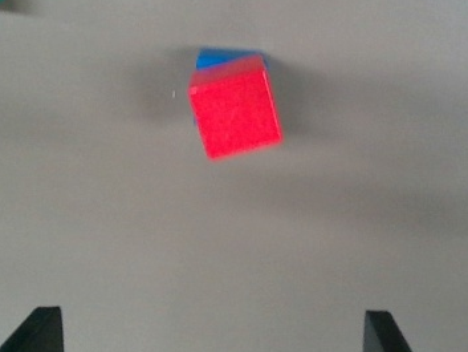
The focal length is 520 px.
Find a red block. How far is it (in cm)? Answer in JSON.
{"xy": [236, 113], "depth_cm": 32.1}
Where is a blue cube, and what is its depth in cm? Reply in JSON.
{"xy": [226, 56], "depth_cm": 37.9}
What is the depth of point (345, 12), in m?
0.392
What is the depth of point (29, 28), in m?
0.389
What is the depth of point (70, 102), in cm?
40.8
